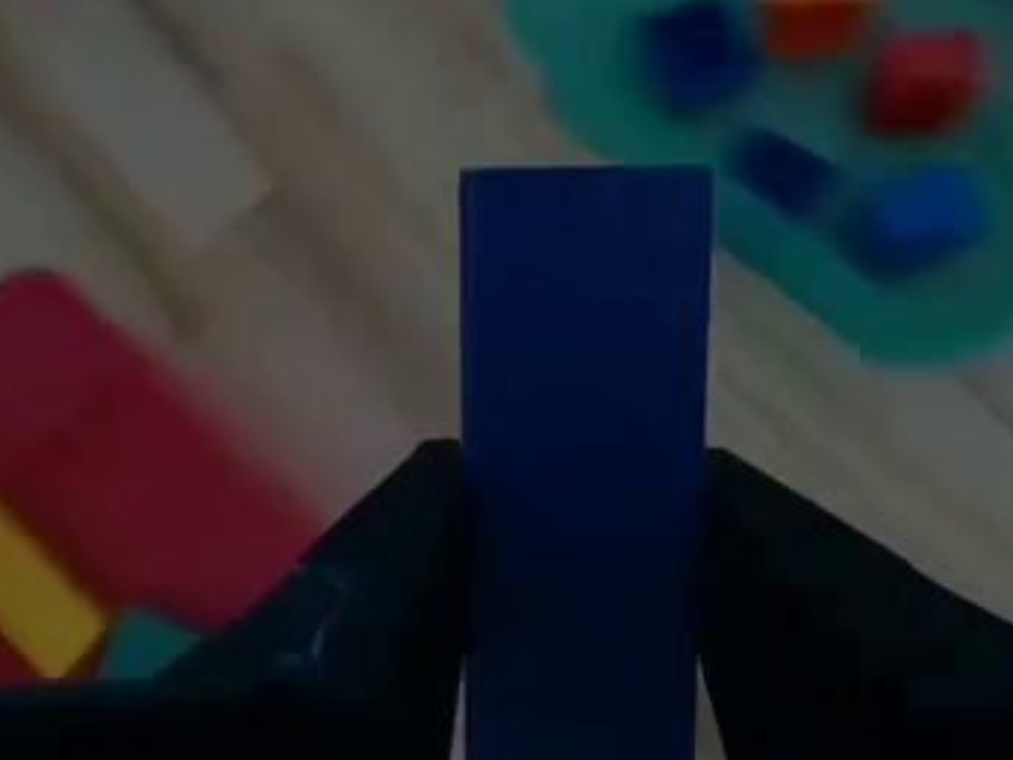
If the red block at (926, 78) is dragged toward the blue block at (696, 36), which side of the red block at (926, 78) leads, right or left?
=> Left.
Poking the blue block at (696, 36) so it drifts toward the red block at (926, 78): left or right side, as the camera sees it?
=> Left.
